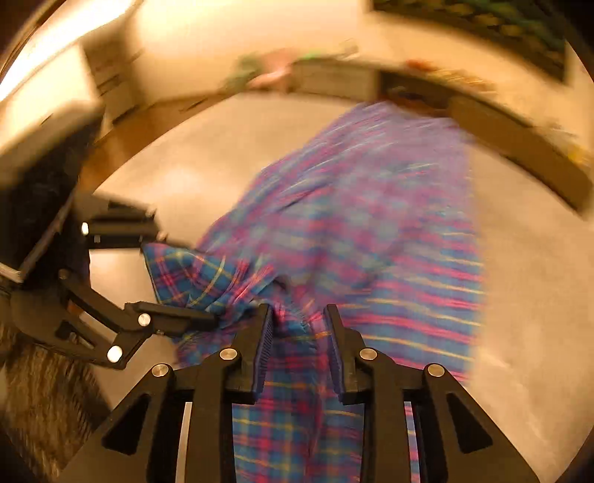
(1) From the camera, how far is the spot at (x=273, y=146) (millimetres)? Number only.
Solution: 372
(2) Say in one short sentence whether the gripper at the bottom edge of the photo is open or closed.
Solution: The gripper at the bottom is open, with a gap between its two fingers.
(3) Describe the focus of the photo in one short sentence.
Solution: The photo is soft and blurry, especially in the background.
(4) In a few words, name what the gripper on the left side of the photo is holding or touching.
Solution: A plaid cloth
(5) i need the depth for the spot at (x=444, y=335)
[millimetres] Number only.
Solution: 157
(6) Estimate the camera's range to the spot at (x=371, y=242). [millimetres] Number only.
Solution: 219
